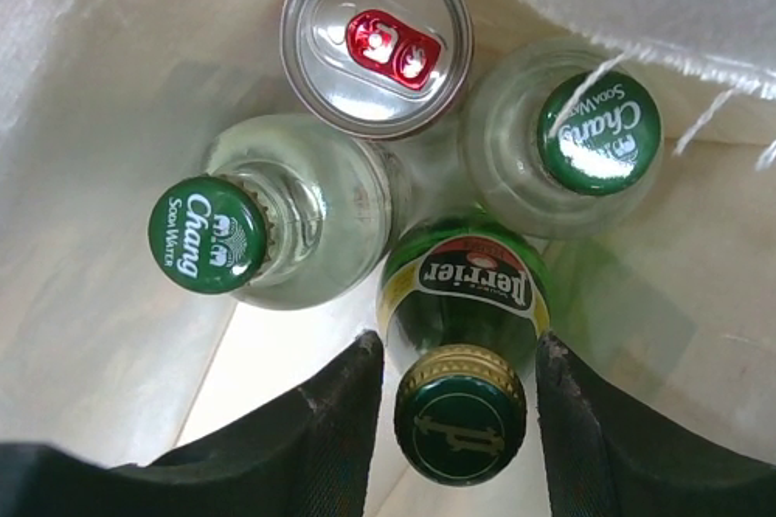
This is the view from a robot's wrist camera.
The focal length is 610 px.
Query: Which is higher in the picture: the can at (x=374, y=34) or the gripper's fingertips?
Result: The can at (x=374, y=34).
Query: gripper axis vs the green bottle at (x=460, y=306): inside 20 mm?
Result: Yes.
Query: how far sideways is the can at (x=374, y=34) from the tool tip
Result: Left: 22 mm.
